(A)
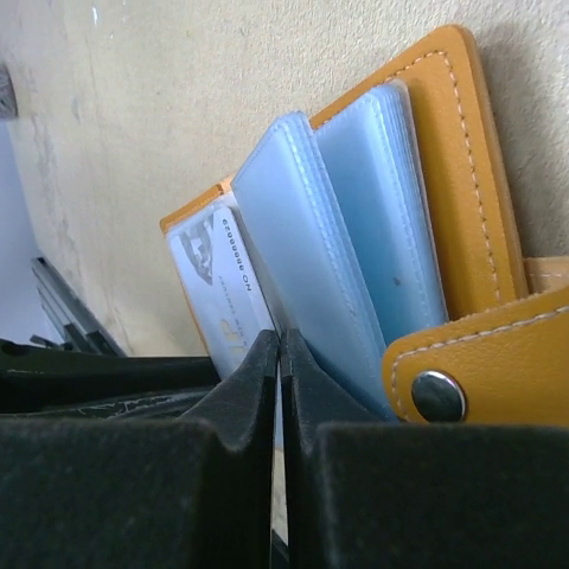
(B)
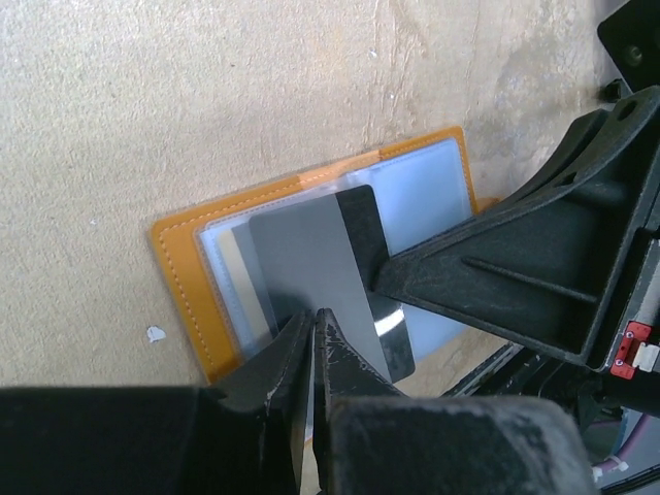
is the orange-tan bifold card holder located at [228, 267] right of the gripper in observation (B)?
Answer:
no
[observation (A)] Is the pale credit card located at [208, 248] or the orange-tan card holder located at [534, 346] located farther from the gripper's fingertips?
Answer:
the orange-tan card holder
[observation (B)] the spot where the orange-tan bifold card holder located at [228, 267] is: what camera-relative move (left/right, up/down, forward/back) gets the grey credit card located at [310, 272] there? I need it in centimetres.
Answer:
left by 2.8 centimetres, then up by 0.3 centimetres, then back by 1.5 centimetres
